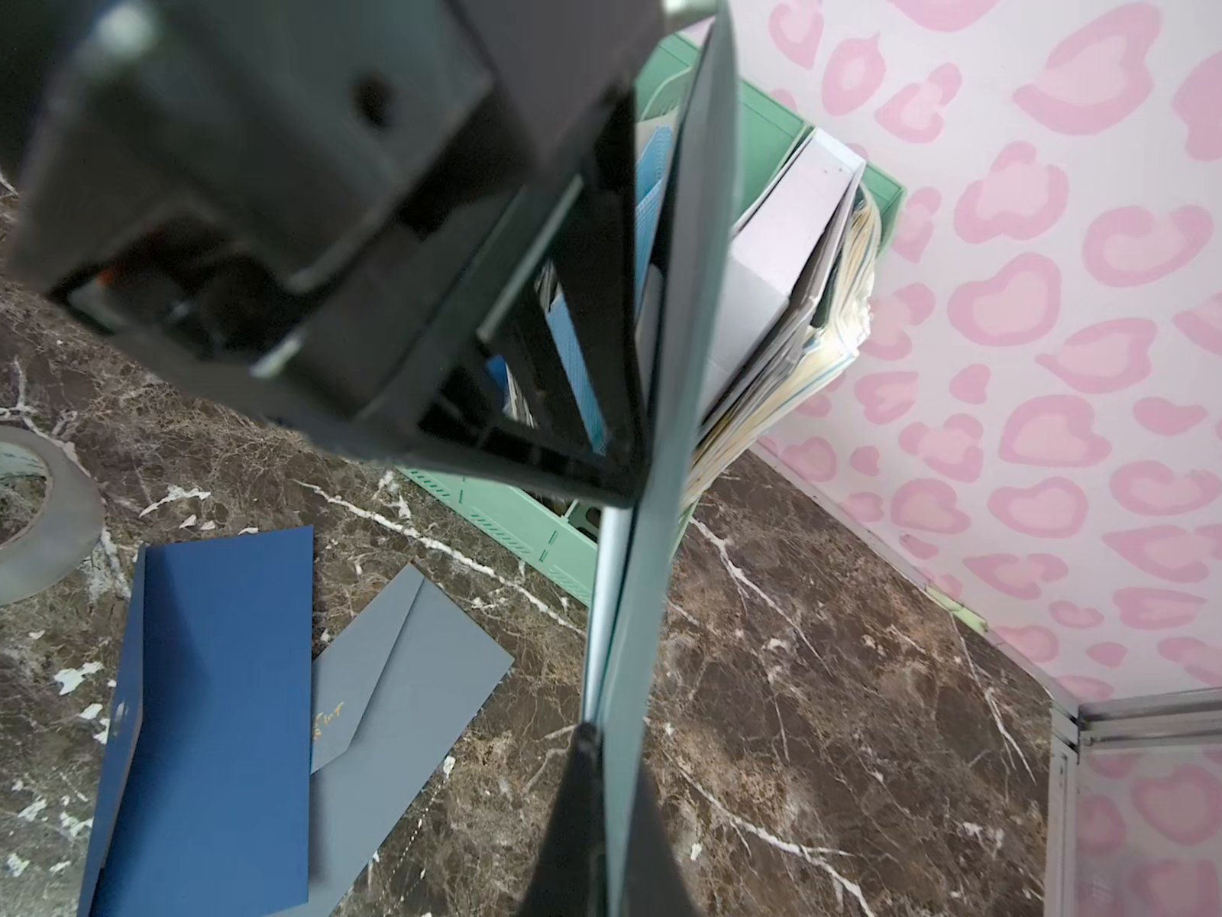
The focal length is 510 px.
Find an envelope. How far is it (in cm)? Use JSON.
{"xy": [408, 673], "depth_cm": 37.3}
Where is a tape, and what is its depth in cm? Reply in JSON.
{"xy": [6, 578], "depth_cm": 31.1}
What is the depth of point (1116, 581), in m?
0.492
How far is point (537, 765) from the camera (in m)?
0.372
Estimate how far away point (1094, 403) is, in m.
0.418
